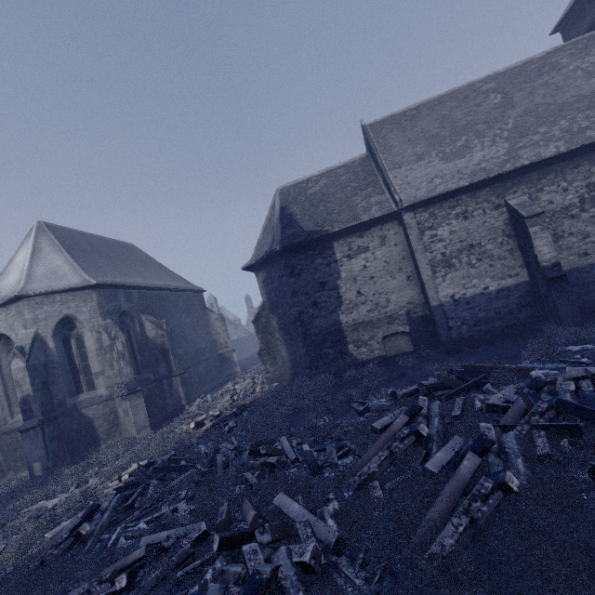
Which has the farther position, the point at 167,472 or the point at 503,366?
the point at 503,366

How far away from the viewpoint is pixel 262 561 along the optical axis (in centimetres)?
390

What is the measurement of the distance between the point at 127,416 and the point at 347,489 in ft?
37.9

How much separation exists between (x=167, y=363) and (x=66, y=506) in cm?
863

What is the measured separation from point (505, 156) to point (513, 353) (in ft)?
28.0

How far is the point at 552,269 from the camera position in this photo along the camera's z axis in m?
11.5

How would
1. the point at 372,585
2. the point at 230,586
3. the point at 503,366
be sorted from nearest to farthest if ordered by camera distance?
the point at 372,585 → the point at 230,586 → the point at 503,366

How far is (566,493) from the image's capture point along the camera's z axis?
3670 mm

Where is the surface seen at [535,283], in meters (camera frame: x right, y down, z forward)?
(9.89, -0.60, 12.39)

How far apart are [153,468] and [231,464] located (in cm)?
255

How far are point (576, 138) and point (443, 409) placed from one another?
1314 centimetres

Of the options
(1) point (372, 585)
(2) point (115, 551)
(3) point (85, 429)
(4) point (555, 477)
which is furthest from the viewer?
(3) point (85, 429)

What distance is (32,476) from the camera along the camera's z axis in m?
11.1

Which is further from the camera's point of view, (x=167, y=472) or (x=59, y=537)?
(x=167, y=472)

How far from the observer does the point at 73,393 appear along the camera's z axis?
13.2 m

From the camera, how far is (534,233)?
11.7 metres

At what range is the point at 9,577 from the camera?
5.41 metres

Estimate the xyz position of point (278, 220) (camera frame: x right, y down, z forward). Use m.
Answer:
(-1.07, -4.30, 16.67)

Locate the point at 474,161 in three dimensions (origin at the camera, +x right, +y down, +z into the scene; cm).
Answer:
(803, -618, 1349)

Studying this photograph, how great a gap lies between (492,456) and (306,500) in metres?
3.26

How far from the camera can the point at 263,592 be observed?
3.29m

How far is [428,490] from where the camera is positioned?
4.59 meters

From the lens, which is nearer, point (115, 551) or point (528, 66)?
point (115, 551)
